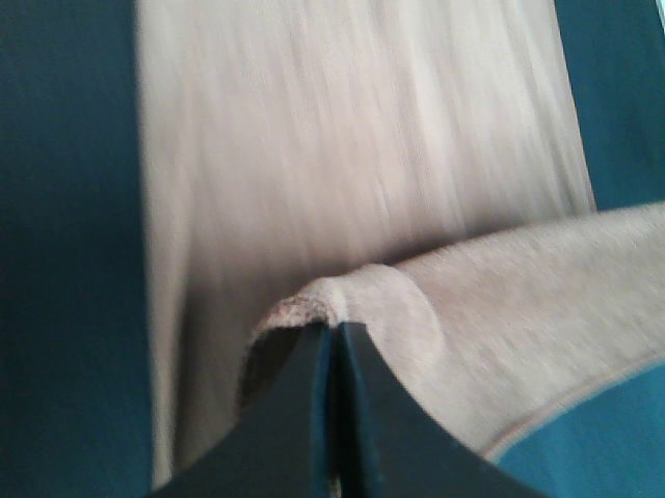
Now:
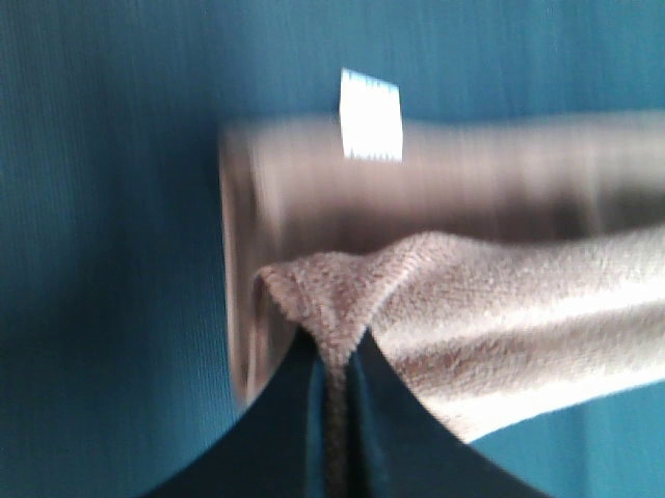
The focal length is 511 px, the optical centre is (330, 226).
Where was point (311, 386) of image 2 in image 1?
on the gripper
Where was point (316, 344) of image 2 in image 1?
on the gripper
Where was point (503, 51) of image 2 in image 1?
out of view
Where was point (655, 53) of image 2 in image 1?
out of view
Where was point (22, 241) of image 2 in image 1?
out of view
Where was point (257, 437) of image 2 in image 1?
on the gripper
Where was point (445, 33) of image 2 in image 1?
out of view
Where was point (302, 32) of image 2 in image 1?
out of view
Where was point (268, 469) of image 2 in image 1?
on the gripper
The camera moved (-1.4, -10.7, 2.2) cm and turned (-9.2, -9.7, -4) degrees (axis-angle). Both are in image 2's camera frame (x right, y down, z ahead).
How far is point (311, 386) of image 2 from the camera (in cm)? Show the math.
In image 1: it moves with the camera, so can't triangulate
Depth by eye ~ 8.7 cm
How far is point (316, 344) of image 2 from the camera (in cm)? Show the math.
In image 1: it moves with the camera, so can't triangulate
Depth by eye ~ 10.3 cm
